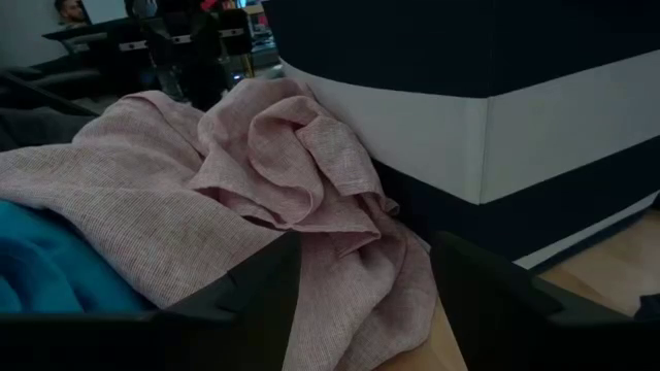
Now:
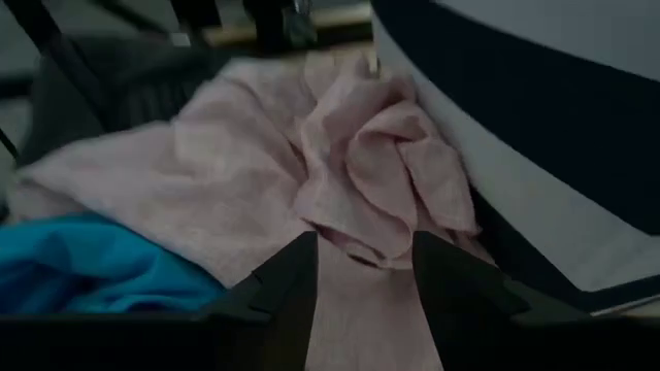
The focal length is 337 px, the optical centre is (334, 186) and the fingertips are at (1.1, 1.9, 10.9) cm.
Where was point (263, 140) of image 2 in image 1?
[166, 146]
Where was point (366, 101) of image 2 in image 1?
[261, 98]
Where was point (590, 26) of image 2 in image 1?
out of view
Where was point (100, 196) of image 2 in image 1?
out of view
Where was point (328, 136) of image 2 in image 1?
[224, 126]
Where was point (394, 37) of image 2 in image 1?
[293, 65]
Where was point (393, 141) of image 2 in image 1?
[291, 129]
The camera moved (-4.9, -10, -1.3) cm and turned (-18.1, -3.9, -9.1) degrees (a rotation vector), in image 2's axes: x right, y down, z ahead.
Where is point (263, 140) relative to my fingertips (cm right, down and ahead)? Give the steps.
In image 1: (166, 146)
Lens distortion: small
With the camera's turn undone = (166, 146) rotated by (18.1, 3.9, 9.1) degrees = (196, 6)
Parallax in y = 6 − 140 = -134 px
Pixels from centre = 6 − 186 = -180 px
Depth = (focal length × move down − pixels from centre × move ahead) ÷ parallax = (337 × (-10) − (-180) × (-1.3)) ÷ (-134) = (-3370 − 234) ÷ (-134) = -3604 ÷ (-134) = 26.9 cm
Right of the camera = (x − centre x) × depth ÷ focal length = (263 − 334) × 26.9 ÷ 337 = -5.7 cm
Down from the camera = (y − centre y) × depth ÷ focal length = (140 − 186) × 26.9 ÷ 337 = -3.7 cm
From the fingertips = (right, down, depth) − fingertips = (-5.7, -3.7, 26.9) − (1.1, 1.9, 10.9) = (-6.8, -5.6, 16.0) cm
Between the fingers? no
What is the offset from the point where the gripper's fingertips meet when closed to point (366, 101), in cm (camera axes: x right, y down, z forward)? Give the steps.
In image 1: (261, 98)
Lens distortion: small
With the camera's turn undone = (261, 98) rotated by (18.1, 3.9, 9.1) degrees = (302, -39)
Parallax in y = -39 − 101 = -140 px
Pixels from centre = -39 − 186 = -225 px
Depth = (focal length × move down − pixels from centre × move ahead) ÷ parallax = (337 × (-10) − (-225) × (-1.3)) ÷ (-140) = (-3370 − 292.5) ÷ (-140) = -3662.5 ÷ (-140) = 26.2 cm
Right of the camera = (x − centre x) × depth ÷ focal length = (366 − 334) × 26.2 ÷ 337 = 2.5 cm
Down from the camera = (y − centre y) × depth ÷ focal length = (101 − 186) × 26.2 ÷ 337 = -6.6 cm
From the fingertips = (right, down, depth) − fingertips = (2.5, -6.6, 26.2) − (1.1, 1.9, 10.9) = (1.4, -8.5, 15.3) cm
Between the fingers? no
